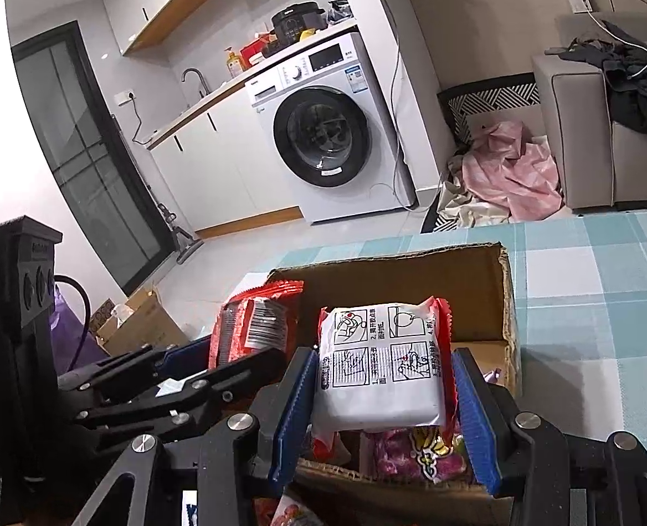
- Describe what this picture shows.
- A gripper with blue pads is at a white and red packet above a cardboard box of packaged items on a checked cloth, with a washing machine, white cabinets and a dark-framed door in the background.
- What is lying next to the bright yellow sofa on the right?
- The sofa is grey rather than yellow, and a pink cloth is lying next to it.
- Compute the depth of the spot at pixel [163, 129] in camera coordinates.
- 78.3 inches.
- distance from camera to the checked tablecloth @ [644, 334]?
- 6.7 inches.
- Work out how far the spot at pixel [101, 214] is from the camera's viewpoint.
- 76.2 inches.
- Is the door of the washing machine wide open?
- No, the washing machine's round door is shut.
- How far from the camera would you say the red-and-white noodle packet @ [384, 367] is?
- 4.1 inches.
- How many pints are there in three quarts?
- Six pints
